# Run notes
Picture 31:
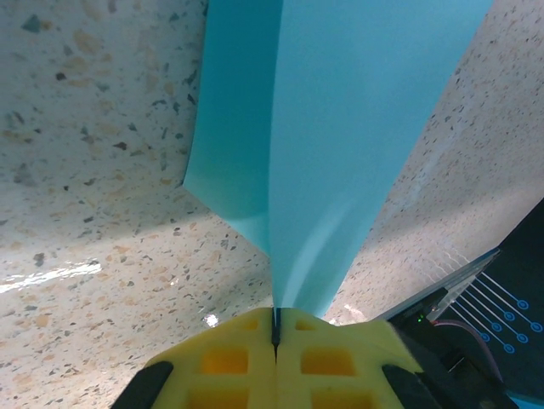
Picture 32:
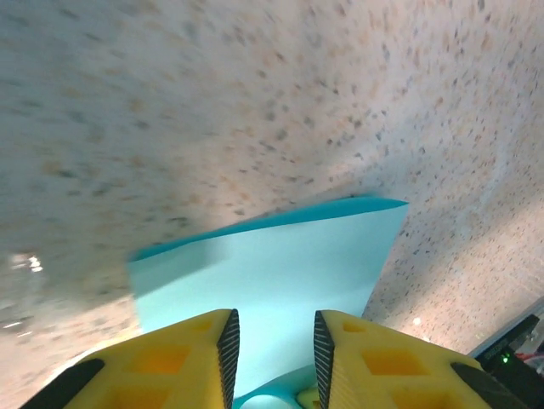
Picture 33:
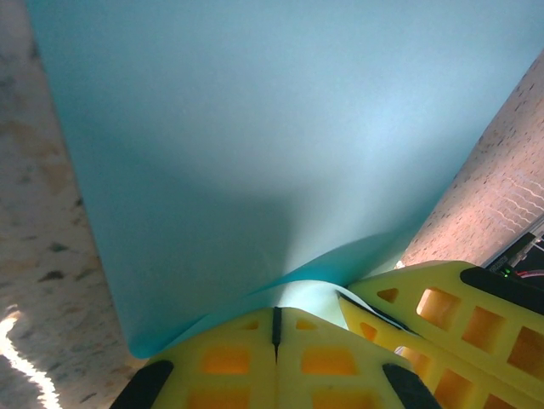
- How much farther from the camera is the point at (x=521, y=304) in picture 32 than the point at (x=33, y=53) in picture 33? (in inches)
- 14.3 inches
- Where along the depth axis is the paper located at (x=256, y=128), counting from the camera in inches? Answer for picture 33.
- 2.0 inches
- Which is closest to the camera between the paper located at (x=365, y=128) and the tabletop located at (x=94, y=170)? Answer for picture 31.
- the tabletop
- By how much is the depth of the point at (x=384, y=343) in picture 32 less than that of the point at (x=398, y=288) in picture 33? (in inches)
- 1.3 inches
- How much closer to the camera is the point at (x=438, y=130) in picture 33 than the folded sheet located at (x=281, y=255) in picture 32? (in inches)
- 1.1 inches
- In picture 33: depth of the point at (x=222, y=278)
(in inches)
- 2.7 inches
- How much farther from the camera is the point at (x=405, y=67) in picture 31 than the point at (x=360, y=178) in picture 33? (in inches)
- 1.2 inches
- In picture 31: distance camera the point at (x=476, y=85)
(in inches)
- 6.0 inches
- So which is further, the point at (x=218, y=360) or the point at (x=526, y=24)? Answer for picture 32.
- the point at (x=526, y=24)
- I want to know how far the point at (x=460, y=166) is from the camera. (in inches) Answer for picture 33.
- 4.6 inches
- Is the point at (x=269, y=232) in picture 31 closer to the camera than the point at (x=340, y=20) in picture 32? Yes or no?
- no
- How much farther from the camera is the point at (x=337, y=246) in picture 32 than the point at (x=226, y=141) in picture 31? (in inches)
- 1.8 inches
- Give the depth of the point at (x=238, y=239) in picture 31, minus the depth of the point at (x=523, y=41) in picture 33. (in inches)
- 1.3 inches
